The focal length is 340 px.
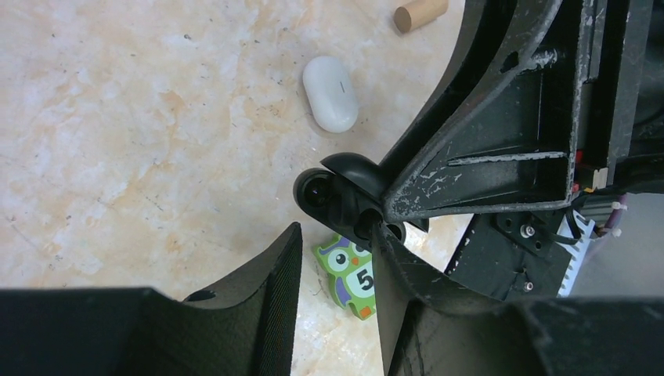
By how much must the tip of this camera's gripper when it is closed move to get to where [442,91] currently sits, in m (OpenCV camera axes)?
(0.053, -0.068, 0.020)

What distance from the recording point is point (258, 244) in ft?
0.896

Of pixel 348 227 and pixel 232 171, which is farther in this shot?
pixel 232 171

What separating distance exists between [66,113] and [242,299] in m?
0.267

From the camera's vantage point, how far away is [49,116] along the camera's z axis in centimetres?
24.5

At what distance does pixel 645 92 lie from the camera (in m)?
0.143

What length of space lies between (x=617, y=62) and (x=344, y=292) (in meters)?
0.218

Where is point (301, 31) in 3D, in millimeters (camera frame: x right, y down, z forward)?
(-33, -143, 309)

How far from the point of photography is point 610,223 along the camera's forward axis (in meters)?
0.370

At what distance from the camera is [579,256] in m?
0.355

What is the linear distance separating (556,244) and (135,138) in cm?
40.3

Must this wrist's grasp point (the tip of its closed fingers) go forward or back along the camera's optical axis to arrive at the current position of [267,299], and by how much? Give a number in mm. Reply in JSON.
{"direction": "back", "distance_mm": 76}

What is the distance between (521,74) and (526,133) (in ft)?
0.084

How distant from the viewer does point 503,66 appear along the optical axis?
13.5cm

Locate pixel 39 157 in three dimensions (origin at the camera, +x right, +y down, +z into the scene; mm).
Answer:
(-214, -22, 240)

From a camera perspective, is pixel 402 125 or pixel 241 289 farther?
pixel 402 125

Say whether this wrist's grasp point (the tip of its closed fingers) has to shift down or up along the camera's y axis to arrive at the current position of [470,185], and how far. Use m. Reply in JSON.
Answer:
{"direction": "up", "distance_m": 0.021}

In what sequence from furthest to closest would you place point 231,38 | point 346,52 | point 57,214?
point 346,52
point 231,38
point 57,214

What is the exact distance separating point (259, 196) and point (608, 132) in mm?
227

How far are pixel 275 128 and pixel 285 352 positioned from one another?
221 mm

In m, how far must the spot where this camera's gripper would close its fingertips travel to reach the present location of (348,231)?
0.025

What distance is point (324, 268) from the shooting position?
271mm

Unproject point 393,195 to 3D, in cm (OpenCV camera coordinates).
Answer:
(2.4, 0.3, 14.8)

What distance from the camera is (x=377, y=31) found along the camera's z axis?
33.2 cm

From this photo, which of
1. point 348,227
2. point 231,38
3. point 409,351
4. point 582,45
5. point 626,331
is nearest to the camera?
point 626,331

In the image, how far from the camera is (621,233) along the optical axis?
1.230ft

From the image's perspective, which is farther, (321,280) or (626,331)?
(321,280)
